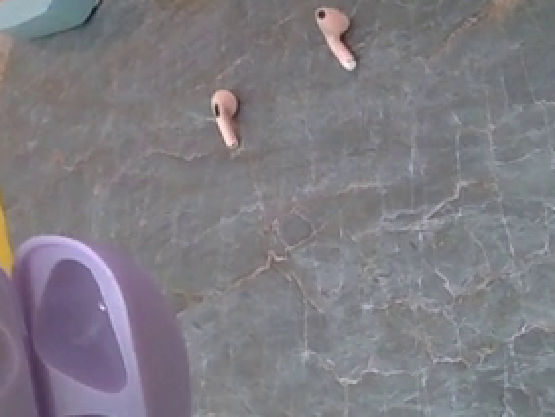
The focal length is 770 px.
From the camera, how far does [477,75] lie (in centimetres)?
30.1

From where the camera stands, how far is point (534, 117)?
0.916 feet

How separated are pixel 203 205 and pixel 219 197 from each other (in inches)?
0.56

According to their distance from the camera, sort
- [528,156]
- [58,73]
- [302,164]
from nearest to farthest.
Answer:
[528,156], [302,164], [58,73]

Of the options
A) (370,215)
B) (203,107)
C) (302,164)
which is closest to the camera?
(370,215)

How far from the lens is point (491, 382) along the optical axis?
0.884 ft

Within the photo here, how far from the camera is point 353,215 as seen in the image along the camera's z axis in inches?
13.17

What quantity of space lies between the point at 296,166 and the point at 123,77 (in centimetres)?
20.5

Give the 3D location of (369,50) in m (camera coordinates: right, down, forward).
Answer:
(0.040, -0.071, 0.349)

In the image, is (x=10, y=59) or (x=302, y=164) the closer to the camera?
(x=302, y=164)

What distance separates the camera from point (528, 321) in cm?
26.5

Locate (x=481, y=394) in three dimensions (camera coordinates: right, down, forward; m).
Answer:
(0.069, 0.064, 0.272)

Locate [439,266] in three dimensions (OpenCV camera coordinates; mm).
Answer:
(60, 22, 296)

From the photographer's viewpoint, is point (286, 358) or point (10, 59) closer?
point (286, 358)

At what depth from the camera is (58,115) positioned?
0.59 metres

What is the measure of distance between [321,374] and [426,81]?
0.13 m

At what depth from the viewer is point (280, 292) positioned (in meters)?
0.36

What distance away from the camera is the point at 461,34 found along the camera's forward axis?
0.31 m

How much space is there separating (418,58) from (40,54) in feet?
1.40

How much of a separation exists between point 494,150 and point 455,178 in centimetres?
1.8

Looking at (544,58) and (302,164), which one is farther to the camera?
(302,164)

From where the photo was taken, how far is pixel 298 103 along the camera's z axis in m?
0.38

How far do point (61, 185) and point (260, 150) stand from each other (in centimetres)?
22.7
